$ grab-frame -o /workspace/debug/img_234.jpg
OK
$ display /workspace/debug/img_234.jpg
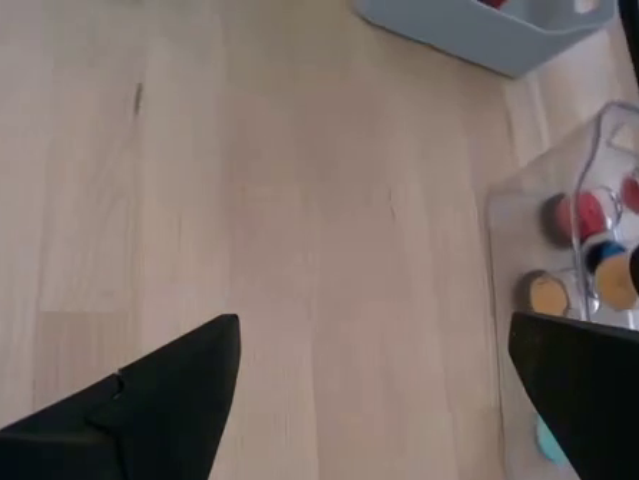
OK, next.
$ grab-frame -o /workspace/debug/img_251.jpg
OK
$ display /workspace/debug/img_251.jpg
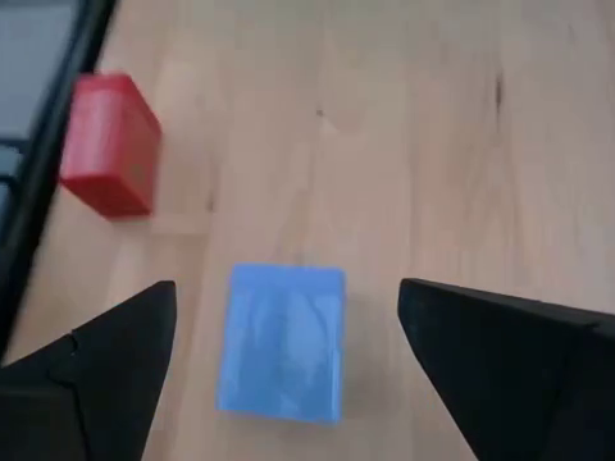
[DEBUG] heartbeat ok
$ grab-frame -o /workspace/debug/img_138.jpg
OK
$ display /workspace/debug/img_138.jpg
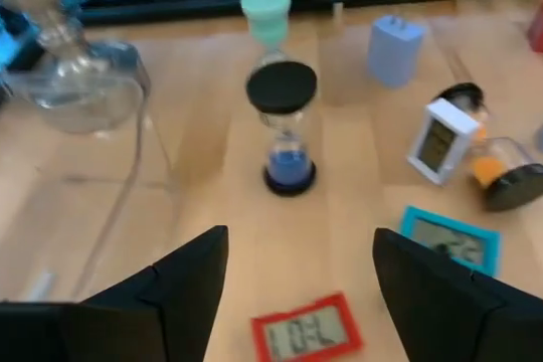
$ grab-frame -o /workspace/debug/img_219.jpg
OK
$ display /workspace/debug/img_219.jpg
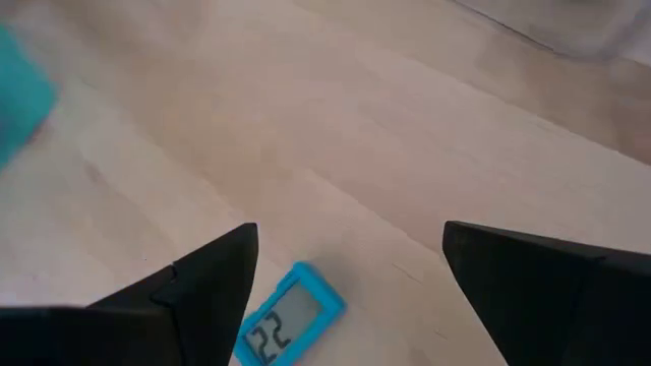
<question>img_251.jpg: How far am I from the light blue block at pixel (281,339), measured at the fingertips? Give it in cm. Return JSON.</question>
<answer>{"answer_cm": 4.7}</answer>
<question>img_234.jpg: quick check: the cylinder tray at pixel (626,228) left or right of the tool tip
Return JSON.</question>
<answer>{"answer": "right"}</answer>
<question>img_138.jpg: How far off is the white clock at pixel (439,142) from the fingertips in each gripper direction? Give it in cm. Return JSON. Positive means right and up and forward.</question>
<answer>{"right_cm": 11.7, "up_cm": 0.2, "forward_cm": 14.3}</answer>
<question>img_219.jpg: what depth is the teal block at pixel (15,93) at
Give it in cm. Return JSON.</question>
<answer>{"answer_cm": 26.0}</answer>
